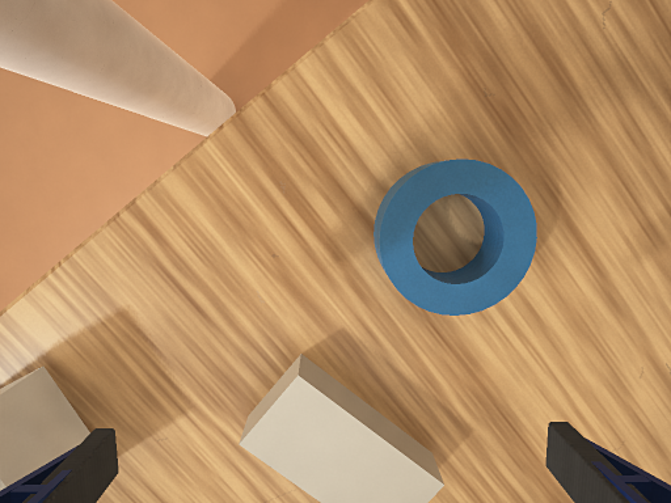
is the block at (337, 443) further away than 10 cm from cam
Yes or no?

yes

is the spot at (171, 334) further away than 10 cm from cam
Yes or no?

yes

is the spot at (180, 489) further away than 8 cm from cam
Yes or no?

yes

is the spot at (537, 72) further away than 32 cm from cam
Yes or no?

no

